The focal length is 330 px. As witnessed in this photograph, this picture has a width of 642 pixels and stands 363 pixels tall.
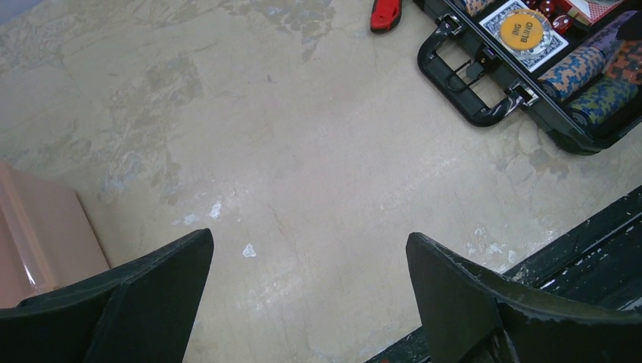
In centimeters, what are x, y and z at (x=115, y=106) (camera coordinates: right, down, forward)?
(-30.4, -11.1, 47.0)

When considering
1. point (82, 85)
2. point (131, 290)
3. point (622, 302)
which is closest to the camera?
point (131, 290)

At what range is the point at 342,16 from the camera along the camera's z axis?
1.513ft

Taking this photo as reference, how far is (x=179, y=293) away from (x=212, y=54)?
17.20 inches

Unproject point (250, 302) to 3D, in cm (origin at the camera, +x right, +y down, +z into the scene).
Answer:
(-9.0, 14.6, 39.7)

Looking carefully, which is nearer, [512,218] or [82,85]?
[512,218]

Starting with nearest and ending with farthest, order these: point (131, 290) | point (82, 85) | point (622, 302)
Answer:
1. point (131, 290)
2. point (622, 302)
3. point (82, 85)

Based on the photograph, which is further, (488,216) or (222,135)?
(222,135)

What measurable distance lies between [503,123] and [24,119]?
0.676 m

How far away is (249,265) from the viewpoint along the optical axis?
40.6 cm

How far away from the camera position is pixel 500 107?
38.2cm

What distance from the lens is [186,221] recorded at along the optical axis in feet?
1.394

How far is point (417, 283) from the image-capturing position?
0.425ft

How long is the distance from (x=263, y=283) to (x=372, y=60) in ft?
1.065

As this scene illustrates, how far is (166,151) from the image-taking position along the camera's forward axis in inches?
17.60

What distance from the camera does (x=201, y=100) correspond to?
1.499ft

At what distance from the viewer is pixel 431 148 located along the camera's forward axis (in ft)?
1.351

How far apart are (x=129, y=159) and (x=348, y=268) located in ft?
1.095

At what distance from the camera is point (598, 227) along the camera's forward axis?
37.4 cm

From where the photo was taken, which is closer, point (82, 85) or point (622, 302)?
point (622, 302)

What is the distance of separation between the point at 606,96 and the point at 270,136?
0.392 meters

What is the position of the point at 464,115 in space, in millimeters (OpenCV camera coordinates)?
(174, -84, 406)

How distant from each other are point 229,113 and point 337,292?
0.908 feet
